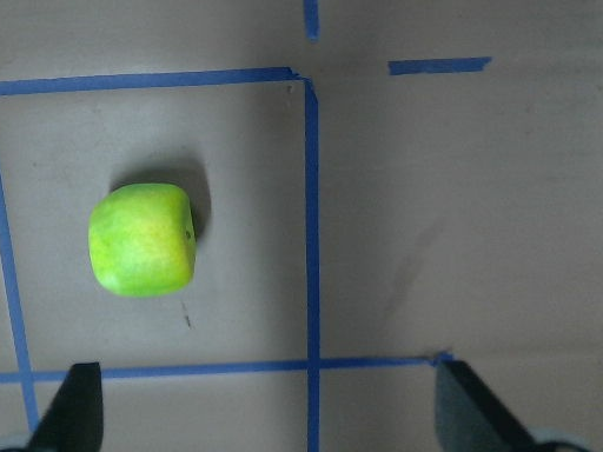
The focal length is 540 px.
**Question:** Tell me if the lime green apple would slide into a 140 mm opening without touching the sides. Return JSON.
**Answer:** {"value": true}

